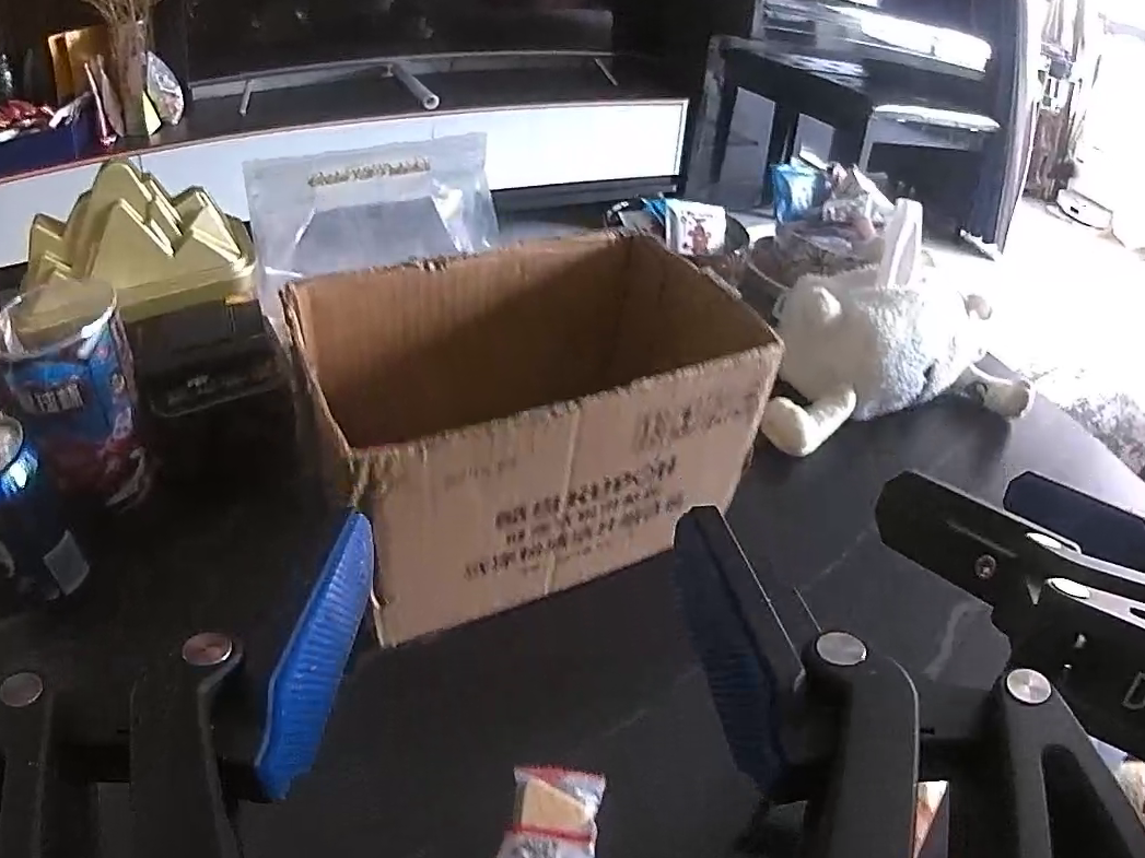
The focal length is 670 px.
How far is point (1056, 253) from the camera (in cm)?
215.4
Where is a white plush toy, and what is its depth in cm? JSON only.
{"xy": [886, 339], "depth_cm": 48.4}
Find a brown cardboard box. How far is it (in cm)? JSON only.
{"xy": [503, 383], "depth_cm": 46.3}
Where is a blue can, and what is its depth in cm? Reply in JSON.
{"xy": [4, 496], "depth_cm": 27.9}
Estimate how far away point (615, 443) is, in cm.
31.5
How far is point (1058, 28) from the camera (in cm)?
237.2
